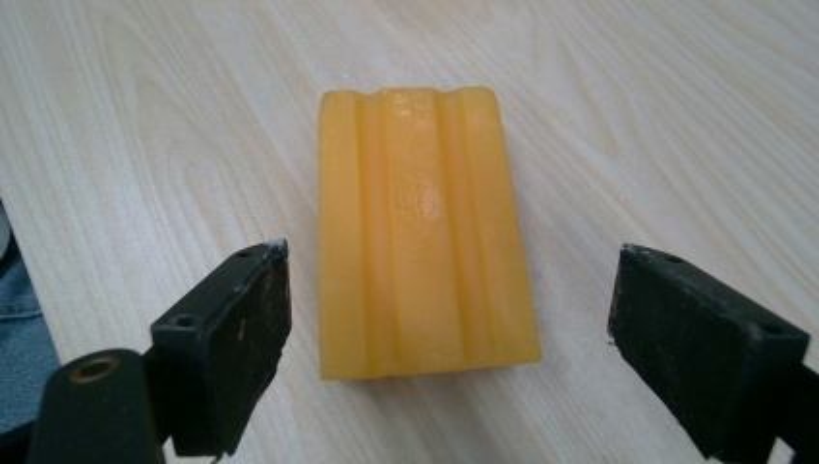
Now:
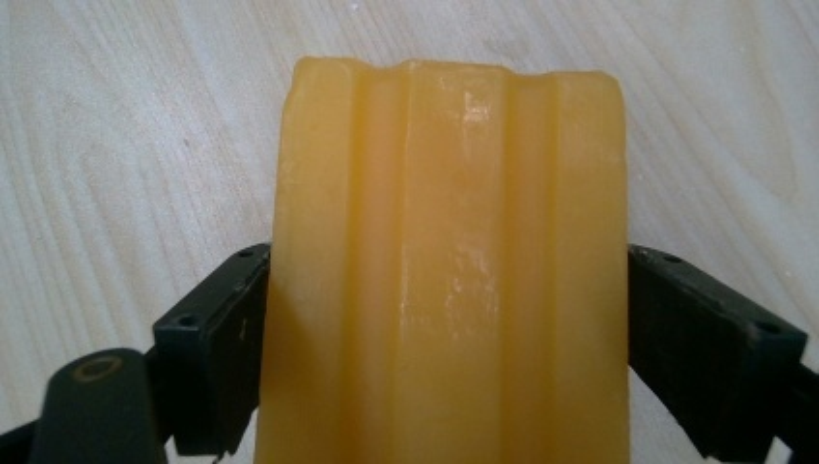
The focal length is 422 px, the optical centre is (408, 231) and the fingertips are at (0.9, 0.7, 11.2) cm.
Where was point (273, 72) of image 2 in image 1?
[299, 113]
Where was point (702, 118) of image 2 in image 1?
[557, 118]
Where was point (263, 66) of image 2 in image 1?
[293, 110]
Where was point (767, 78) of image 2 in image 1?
[590, 94]
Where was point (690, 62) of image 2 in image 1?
[544, 89]
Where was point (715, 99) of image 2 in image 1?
[562, 107]
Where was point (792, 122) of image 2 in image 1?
[608, 116]
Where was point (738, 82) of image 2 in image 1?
[574, 97]
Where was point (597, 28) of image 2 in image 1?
[489, 76]
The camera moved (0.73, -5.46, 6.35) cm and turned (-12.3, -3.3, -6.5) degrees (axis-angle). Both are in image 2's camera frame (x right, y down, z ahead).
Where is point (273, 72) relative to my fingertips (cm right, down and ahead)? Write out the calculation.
Match in image 1: (299, 113)
Lens distortion: small
With the camera's turn undone = (299, 113) rotated by (12.3, 3.3, 6.5) degrees = (336, -2)
Disparity in y = -2 - 72 = -74 px
Pixels from centre = -2 - 231 = -233 px
Depth = (focal length × move down - pixels from centre × move ahead) / disparity = (422 × (-5.46) - (-233) × 6.35) / (-74) = (-2304.12 - (-1479.55)) / (-74) = -824.57 / (-74) = 11.1 cm
Right of the camera = (x - centre x) × depth / focal length = (273 - 408) × 11.1 / 422 = -3.6 cm
Down from the camera = (y - centre y) × depth / focal length = (72 - 231) × 11.1 / 422 = -4.2 cm
From the fingertips = (right, down, depth) - fingertips = (-3.6, -4.2, 11.1) - (0.9, 0.7, 11.2) = (-4.5, -4.9, -0.1) cm
Would the fingertips close on that exact spot? no
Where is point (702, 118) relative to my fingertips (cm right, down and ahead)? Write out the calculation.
Match in image 1: (557, 118)
Lens distortion: small
With the camera's turn undone = (557, 118) rotated by (12.3, 3.3, 6.5) degrees = (618, 31)
Disparity in y = 31 - 118 = -87 px
Pixels from centre = 31 - 231 = -200 px
Depth = (focal length × move down - pixels from centre × move ahead) / disparity = (422 × (-5.46) - (-200) × 6.35) / (-87) = (-2304.12 - (-1270)) / (-87) = -1034.12 / (-87) = 11.9 cm
Right of the camera = (x - centre x) × depth / focal length = (702 - 408) × 11.9 / 422 = 8.3 cm
Down from the camera = (y - centre y) × depth / focal length = (118 - 231) × 11.9 / 422 = -3.2 cm
From the fingertips = (right, down, depth) - fingertips = (8.3, -3.2, 11.9) - (0.9, 0.7, 11.2) = (7.4, -3.9, 0.7) cm
Would the fingertips close on that exact spot? no
